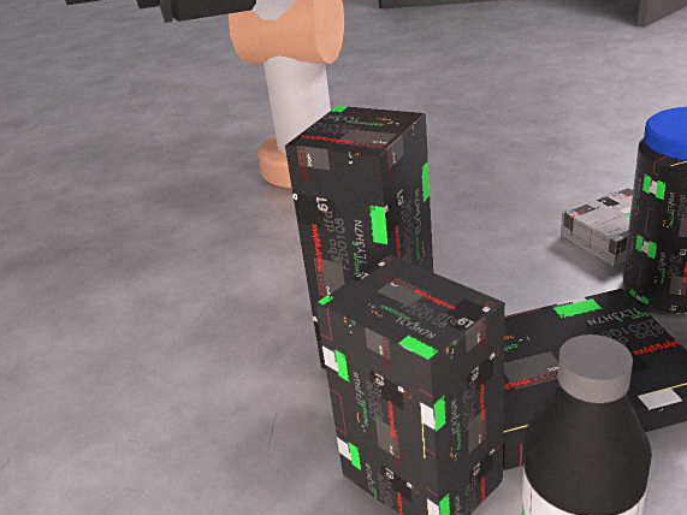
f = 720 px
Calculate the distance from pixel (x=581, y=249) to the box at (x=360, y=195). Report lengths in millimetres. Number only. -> 315
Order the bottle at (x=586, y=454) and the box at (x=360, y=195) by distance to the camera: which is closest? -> bottle
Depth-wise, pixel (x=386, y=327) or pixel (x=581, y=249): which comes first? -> pixel (x=386, y=327)
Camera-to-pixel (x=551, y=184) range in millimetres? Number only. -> 818
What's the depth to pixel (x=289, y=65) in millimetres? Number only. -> 820
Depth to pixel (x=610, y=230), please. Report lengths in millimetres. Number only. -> 670
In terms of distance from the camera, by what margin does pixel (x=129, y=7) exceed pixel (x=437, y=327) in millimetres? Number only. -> 1537
